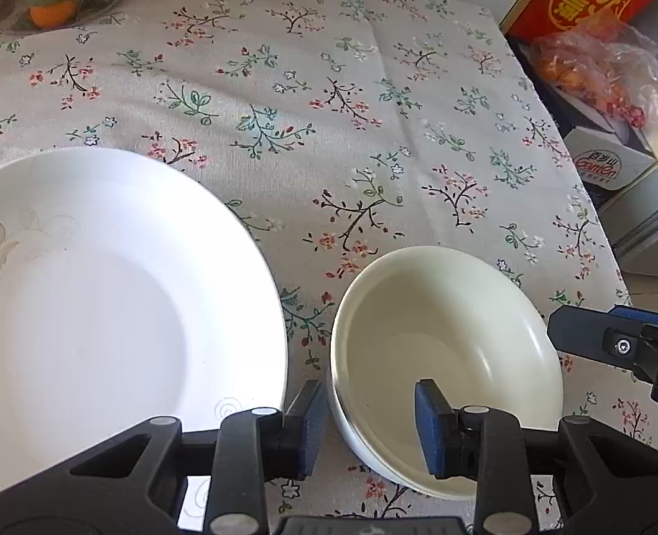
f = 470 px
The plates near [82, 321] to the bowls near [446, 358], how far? approx. 16.6 cm
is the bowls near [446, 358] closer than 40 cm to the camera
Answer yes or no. yes
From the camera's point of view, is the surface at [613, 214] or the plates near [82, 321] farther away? the surface at [613, 214]
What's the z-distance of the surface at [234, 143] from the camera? approx. 27.8 cm
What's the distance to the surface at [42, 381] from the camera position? approx. 16.2 cm
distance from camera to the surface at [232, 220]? approx. 19.5 cm
